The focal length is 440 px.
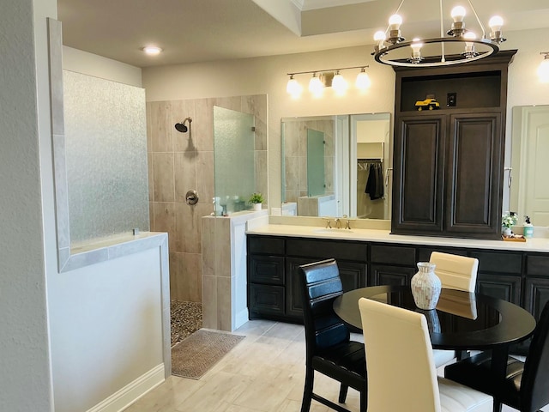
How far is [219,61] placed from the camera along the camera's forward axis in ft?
15.6

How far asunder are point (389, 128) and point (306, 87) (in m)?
0.94

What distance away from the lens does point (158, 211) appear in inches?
205

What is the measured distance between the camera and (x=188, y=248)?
16.6 feet

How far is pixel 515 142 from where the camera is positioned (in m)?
3.78

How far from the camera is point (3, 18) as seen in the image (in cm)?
72

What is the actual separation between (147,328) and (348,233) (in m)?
2.04

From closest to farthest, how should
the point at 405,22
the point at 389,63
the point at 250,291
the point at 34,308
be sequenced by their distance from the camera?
the point at 34,308 → the point at 389,63 → the point at 405,22 → the point at 250,291

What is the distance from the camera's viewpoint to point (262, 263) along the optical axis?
4227 millimetres

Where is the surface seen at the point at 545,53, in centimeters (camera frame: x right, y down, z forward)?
(225, -126, 363)

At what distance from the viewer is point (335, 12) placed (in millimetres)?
3725

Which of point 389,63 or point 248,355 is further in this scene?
point 248,355

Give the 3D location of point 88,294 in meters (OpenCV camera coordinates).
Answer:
(-1.04, 0.50, 2.46)

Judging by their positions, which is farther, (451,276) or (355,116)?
(355,116)

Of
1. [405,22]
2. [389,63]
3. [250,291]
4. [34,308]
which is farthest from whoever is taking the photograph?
[250,291]

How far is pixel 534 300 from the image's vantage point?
3.34 m

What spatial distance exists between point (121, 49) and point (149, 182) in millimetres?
1555

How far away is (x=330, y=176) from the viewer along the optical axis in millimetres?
4453

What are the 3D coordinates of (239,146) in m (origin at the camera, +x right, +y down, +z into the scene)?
(-0.35, -0.60, 4.42)

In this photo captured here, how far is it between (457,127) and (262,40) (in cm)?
187

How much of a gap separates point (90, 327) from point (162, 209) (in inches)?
109

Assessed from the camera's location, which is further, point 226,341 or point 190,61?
point 190,61

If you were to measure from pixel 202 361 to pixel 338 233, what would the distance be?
1654 millimetres
